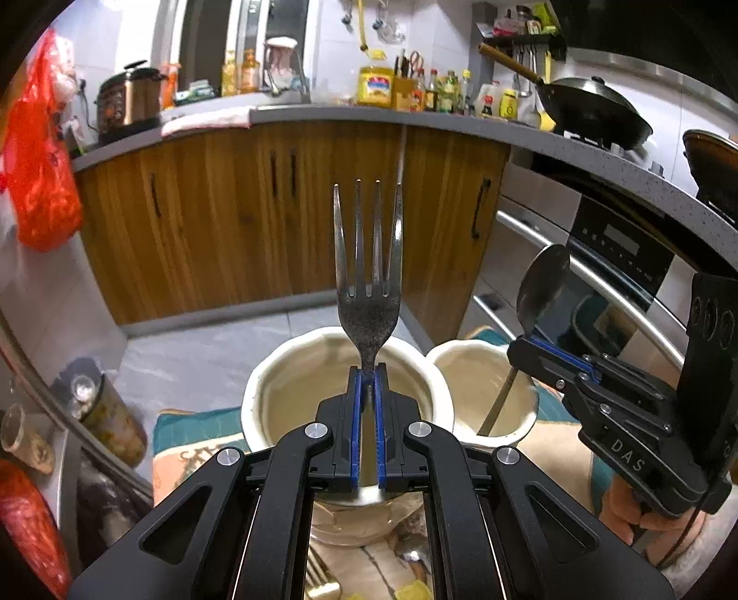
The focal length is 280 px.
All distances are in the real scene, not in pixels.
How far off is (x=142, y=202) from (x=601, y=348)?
130.7 cm

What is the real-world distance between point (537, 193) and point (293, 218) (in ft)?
2.427

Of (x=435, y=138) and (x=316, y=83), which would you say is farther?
(x=316, y=83)

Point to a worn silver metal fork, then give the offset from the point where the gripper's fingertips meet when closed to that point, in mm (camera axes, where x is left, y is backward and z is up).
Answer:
(369, 315), offset (0, 22, 31)

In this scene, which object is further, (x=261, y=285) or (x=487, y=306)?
(x=261, y=285)

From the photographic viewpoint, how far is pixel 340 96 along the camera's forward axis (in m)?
1.050

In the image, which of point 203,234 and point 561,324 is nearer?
point 561,324

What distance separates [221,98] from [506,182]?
1273 millimetres

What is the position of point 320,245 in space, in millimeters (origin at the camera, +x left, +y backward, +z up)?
(178, -1007, 216)

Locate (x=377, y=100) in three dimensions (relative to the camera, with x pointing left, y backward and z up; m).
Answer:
(-0.034, -1.030, 0.910)

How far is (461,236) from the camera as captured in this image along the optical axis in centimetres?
69.1

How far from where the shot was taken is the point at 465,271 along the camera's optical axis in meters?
0.710

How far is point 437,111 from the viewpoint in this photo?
38.57 inches

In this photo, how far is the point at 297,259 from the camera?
1005 millimetres

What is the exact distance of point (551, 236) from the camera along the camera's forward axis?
433 millimetres

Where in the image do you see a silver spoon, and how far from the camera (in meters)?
(542, 281), 0.136 meters

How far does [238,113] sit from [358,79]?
0.746 m

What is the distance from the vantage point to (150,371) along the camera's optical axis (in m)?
0.815

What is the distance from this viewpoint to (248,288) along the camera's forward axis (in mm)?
1001
